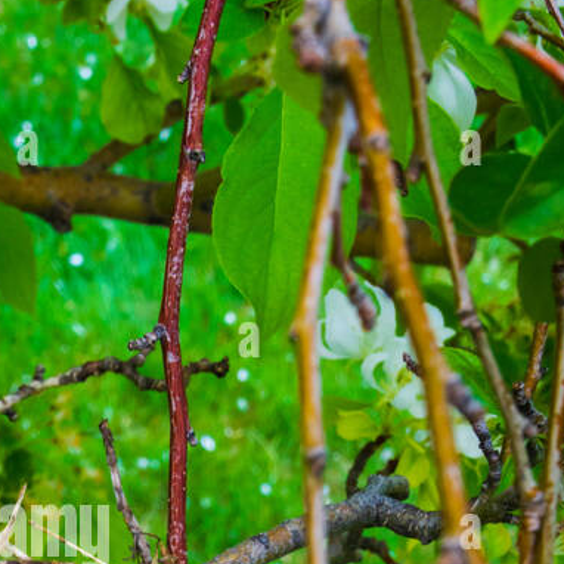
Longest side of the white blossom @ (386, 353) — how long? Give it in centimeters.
around 4.3 centimetres

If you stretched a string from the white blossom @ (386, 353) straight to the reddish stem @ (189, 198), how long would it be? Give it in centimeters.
around 5.3 centimetres

